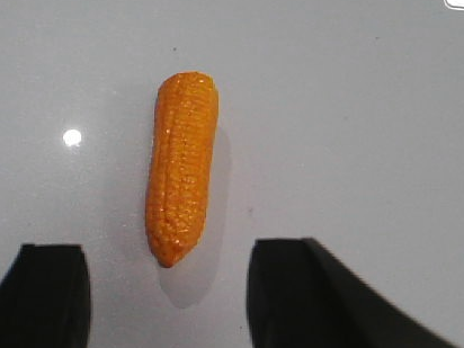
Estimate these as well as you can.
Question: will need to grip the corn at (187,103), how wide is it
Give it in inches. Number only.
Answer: 1.5

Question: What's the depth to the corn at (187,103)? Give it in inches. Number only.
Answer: 14.4

